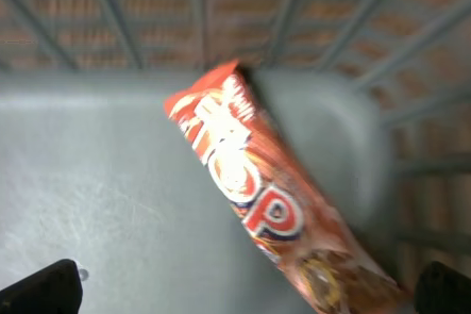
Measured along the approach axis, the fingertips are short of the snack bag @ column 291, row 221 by 8.8 centimetres.
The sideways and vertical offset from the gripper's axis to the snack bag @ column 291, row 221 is 2.6 centimetres to the right and 4.4 centimetres down.
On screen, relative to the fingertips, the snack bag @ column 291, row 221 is higher.
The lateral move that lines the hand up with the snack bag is 2.6 centimetres to the right.
